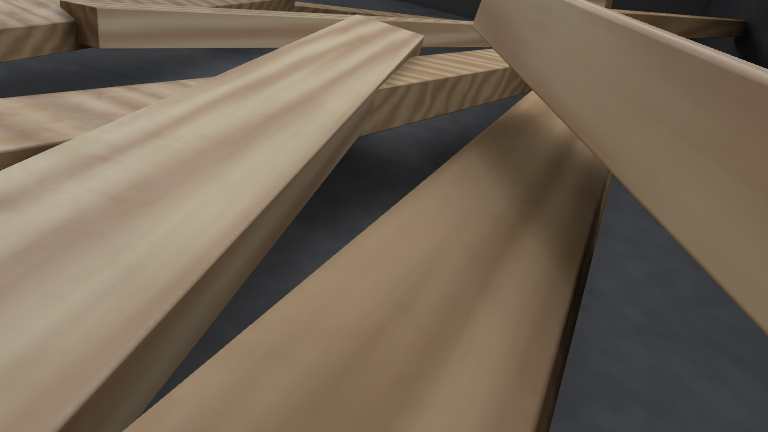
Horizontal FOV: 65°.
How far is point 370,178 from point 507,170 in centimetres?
65.8

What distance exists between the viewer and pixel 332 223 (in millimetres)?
854

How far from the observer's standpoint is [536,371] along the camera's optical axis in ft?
0.61

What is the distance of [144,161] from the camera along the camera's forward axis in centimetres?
37.3

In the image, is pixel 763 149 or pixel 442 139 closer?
pixel 763 149

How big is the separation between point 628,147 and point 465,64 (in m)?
0.77

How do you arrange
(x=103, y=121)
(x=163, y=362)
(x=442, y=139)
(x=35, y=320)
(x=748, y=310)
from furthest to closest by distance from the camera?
(x=442, y=139) → (x=103, y=121) → (x=163, y=362) → (x=35, y=320) → (x=748, y=310)

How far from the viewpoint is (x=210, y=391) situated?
0.569ft

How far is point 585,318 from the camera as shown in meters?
0.76

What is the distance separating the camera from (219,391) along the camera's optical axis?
0.569 feet

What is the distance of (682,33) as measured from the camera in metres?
1.40

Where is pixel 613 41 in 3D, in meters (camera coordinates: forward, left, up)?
(0.250, -0.095, 0.072)

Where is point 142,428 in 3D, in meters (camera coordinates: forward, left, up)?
(0.159, 0.064, -0.056)

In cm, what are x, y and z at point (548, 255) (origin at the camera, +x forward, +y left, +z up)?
(26.4, -7.2, -1.7)

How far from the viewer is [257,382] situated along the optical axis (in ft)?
0.58

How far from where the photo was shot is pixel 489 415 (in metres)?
0.17

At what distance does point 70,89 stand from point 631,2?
9.428 ft

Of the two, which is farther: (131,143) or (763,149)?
(131,143)

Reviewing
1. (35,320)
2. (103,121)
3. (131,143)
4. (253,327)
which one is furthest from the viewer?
(103,121)

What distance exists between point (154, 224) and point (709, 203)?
25.6cm

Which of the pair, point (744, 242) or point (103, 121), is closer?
point (744, 242)

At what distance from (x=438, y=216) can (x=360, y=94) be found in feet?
1.17

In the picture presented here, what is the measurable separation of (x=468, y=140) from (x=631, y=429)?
0.84 metres
